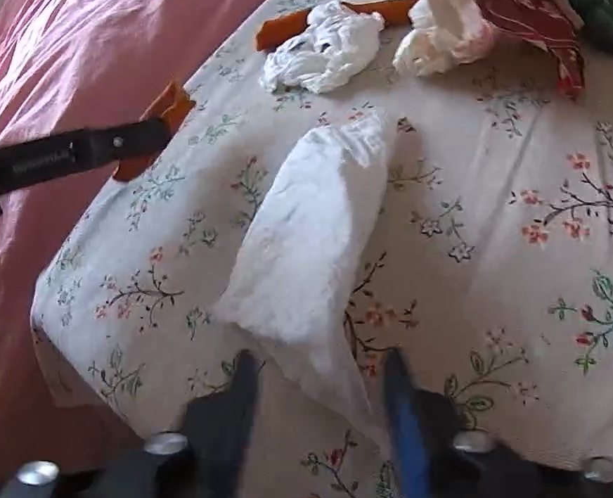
Question: What is the distance between point 461,205 and the flat white tissue at 313,243, measured point to point?
Answer: 0.064 m or so.

Question: Guess how far point 521,361 is from the lens.
Answer: 0.128 m.

Question: What's the depth of the flat white tissue at 313,243 in this frame?
Answer: It's roughly 0.160 m from the lens.

Question: Estimate how far point 404,245 lies from point 436,193 in the physical scene.
Answer: That's roughly 0.029 m.

Question: Quick sanity check: point 404,245 more than 0.1 m out from the camera?
Answer: Yes.

Question: How far back from point 377,380 is point 461,205 along the optical axis?
Answer: It's 0.026 m deeper.

Question: Tell me the distance from the camera to point 436,193.
Answer: That's 0.178 m.

Question: What's the distance from my viewpoint to point 268,368?
Answer: Depth: 0.163 m.

